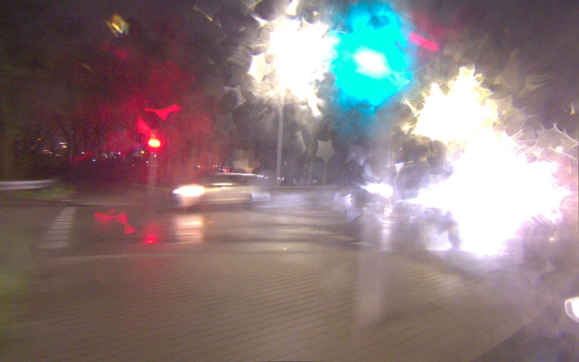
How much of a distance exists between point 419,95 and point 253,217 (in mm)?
6862

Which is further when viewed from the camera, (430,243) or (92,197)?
(92,197)

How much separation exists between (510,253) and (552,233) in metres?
4.56

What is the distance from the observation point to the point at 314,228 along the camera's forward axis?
7.60 m

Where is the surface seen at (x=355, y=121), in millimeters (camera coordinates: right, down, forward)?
(5682, -5245, 26401)

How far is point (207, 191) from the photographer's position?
11.6m

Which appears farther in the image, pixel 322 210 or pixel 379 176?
pixel 322 210

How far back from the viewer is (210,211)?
10.2 meters

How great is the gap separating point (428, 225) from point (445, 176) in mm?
38068

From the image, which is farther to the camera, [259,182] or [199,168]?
[199,168]

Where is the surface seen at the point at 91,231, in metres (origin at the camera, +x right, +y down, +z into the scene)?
(-4.22, 0.97, 6.26)

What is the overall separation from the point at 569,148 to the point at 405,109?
20906 millimetres

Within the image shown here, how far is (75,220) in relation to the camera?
7.45 metres

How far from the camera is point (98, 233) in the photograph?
6.08 meters

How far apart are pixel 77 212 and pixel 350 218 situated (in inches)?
338

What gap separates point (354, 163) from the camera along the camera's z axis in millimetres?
30383

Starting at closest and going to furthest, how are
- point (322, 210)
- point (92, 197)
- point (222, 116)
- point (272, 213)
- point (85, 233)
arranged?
point (85, 233)
point (272, 213)
point (322, 210)
point (92, 197)
point (222, 116)

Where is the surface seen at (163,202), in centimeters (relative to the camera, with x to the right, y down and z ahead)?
(-574, 82, 1334)

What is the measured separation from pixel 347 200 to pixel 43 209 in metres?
13.0

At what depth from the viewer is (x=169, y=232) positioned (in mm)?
6512

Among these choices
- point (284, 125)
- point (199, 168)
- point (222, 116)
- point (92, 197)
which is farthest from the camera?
point (284, 125)

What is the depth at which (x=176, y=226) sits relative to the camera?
716 centimetres

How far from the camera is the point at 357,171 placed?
30.4 meters
